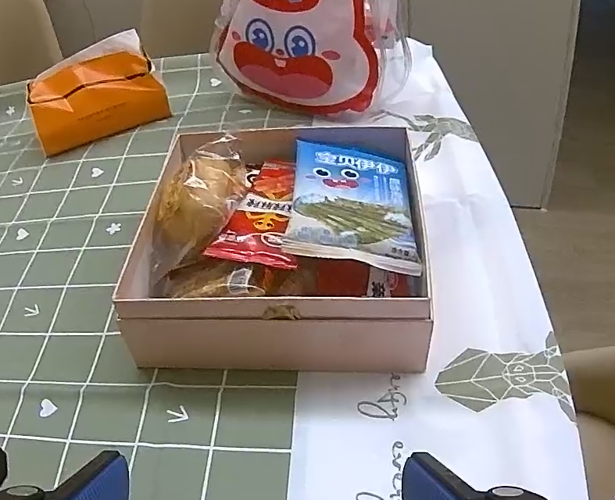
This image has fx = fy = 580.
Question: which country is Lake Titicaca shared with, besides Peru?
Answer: Lake Titicaca is shared between Peru and Bolivia.

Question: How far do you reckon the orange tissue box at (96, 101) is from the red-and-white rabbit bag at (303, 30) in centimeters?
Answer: around 24.0 centimeters

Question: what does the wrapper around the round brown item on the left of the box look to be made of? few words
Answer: clear plastic

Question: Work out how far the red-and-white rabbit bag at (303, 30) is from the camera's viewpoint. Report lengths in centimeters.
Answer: around 56.4 centimeters

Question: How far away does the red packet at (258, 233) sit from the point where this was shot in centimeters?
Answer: around 40.0 centimeters

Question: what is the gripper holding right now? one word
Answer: Nothing

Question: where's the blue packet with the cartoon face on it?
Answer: in the open pink box

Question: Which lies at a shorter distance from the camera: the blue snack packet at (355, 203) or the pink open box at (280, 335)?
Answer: the pink open box

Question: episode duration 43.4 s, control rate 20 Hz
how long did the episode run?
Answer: The episode ran for 43.4 s.

